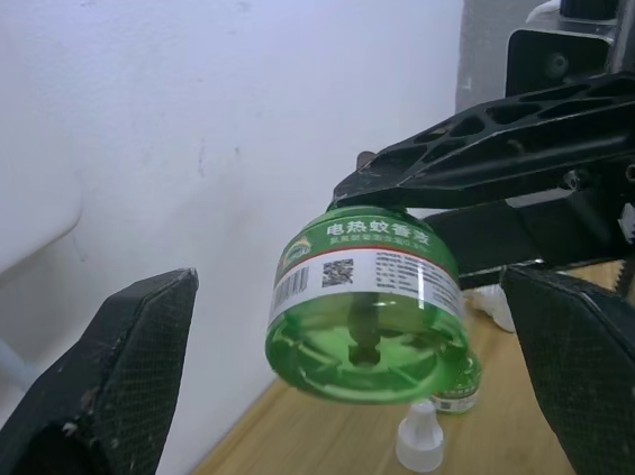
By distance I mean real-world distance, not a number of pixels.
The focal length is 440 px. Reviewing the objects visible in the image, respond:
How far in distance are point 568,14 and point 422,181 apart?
0.315 ft

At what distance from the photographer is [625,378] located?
63mm

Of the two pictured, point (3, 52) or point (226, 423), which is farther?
point (226, 423)

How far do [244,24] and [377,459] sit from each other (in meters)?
0.264

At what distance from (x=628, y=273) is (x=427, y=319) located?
0.072 metres

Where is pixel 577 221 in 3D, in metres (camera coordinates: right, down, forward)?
(0.073, -0.004, 0.126)

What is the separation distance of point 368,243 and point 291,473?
0.219m

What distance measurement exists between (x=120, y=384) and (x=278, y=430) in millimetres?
249

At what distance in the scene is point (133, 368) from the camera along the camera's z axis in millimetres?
66

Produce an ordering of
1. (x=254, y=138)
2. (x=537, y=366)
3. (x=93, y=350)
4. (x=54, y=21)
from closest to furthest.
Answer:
(x=93, y=350), (x=537, y=366), (x=54, y=21), (x=254, y=138)

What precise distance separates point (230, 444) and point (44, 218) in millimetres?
199

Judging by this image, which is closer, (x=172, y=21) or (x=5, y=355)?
(x=5, y=355)

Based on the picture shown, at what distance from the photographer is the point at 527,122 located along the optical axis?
10.0cm

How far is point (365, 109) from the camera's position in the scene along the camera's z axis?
392mm

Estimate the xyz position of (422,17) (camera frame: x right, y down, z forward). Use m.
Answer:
(0.113, -0.239, 0.486)

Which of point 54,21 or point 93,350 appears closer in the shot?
point 93,350

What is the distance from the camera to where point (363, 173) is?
0.369ft

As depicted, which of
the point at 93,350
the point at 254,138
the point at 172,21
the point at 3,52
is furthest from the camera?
the point at 254,138

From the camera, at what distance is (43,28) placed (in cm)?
15.4

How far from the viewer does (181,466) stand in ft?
0.824

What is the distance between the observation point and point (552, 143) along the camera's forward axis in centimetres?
10.0

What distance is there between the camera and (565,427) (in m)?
0.077

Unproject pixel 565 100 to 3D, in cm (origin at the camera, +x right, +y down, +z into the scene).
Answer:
(5.8, -3.2, 10.4)
